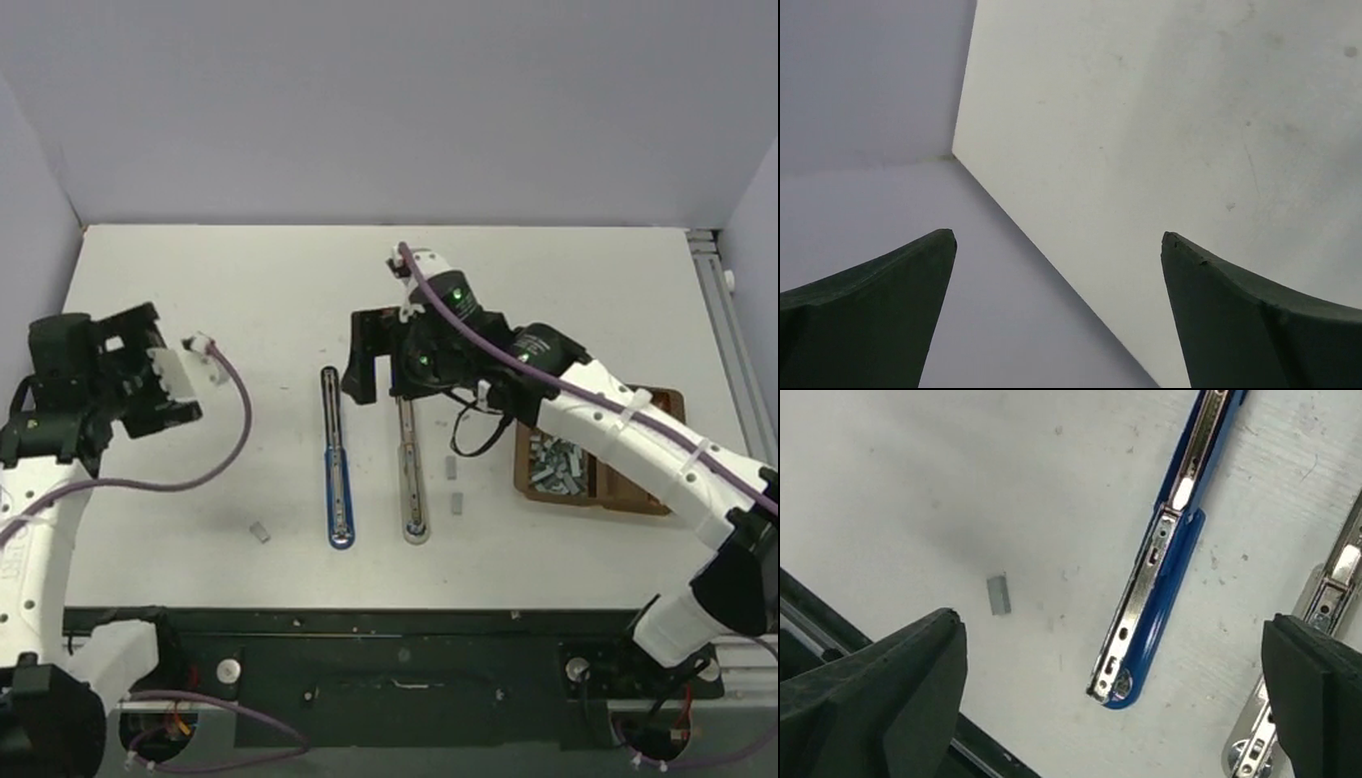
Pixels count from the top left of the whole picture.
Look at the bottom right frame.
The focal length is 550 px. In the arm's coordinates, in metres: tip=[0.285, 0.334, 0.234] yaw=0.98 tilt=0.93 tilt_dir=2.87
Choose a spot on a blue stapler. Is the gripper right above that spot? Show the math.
Blue stapler: pixel (1186, 489)
Where the gripper would land: (1253, 578)
Offset right in the image ≈ -0.037 m
Offset up in the image ≈ 0.057 m
Image right, in the arm's axes = (cos(yaw), sin(yaw)) = (cos(0.98), sin(0.98)) = (0.557, 0.830)
Image up, in the arm's axes = (-sin(yaw), cos(yaw)) = (-0.830, 0.557)
Move = offset right × image right + offset up × image up = -0.037 × (0.557, 0.830) + 0.057 × (-0.830, 0.557) = (-0.068, 0.001) m
Target = tip + move = (0.285, 0.334) + (-0.068, 0.001) = (0.217, 0.335) m
Distance to move = √((-0.068)² + 0.001²) = 0.068 m
Lined up (within 0.02 m)? 0.068 ≥ 0.02, so no
